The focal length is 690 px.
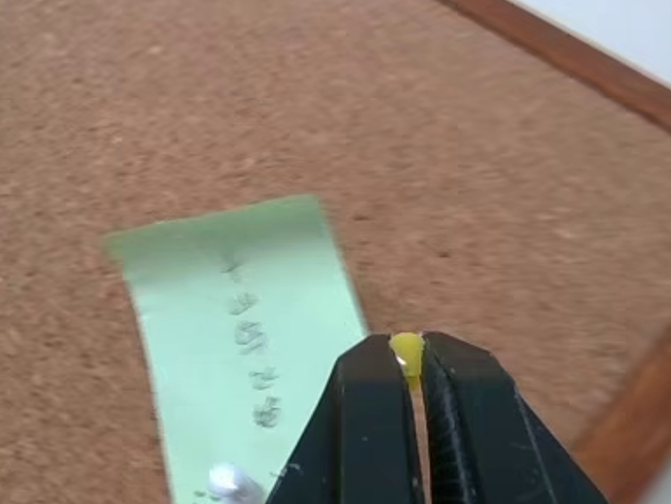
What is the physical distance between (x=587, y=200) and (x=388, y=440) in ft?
0.50

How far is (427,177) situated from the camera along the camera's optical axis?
20.2cm

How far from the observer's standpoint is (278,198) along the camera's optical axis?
193 mm

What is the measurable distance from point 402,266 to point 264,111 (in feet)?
0.23

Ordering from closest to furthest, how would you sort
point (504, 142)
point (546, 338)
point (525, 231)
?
point (546, 338), point (525, 231), point (504, 142)

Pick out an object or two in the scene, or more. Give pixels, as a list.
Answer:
- yellow pushpin [406, 347]

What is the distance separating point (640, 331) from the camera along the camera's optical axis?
173 millimetres

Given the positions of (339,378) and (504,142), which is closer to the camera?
(339,378)

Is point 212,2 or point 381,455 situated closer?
point 381,455

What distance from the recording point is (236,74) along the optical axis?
22.7cm

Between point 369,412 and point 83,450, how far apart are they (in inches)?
3.76

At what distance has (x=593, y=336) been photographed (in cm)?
17.1

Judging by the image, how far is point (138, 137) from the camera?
0.21 metres

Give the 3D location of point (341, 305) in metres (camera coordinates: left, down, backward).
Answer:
(-0.002, 0.014, -0.172)

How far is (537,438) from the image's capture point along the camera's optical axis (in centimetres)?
7.2

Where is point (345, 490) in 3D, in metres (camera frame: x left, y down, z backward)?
(-0.001, 0.023, -0.064)

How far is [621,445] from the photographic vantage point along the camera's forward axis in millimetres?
150
